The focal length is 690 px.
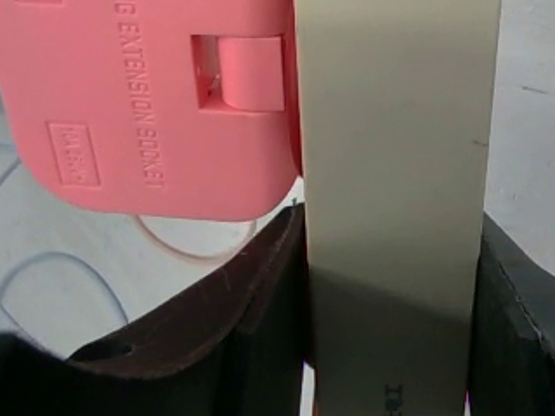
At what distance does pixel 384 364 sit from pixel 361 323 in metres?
0.01

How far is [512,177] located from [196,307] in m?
0.20

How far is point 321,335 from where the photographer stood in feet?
0.40

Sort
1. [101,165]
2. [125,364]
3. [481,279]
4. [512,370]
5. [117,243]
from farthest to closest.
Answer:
[117,243] > [101,165] > [481,279] > [512,370] > [125,364]

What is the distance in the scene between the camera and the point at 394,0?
89mm

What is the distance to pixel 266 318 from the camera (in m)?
0.10

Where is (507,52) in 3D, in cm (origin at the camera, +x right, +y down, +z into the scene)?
(9.2, -6.2, 26.0)

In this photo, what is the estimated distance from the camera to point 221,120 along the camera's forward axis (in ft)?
0.41

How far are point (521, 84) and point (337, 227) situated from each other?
17.9 centimetres

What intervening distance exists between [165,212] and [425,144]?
0.195ft

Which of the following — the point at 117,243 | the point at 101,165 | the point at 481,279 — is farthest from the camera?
the point at 117,243

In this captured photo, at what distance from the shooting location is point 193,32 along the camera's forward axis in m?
0.12

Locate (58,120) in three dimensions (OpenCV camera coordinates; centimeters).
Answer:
(-4.0, -1.6, 13.3)

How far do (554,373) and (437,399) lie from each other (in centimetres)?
6.0

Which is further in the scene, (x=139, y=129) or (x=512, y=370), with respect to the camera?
(x=139, y=129)

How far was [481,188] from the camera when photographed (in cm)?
10.2

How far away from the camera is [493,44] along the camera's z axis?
0.09 m

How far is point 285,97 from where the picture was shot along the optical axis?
12.2 cm

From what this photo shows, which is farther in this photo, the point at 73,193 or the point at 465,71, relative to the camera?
the point at 73,193

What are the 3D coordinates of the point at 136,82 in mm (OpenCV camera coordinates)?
(-25, -22, 124)

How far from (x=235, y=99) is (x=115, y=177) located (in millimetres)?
30

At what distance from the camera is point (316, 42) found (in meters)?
0.09
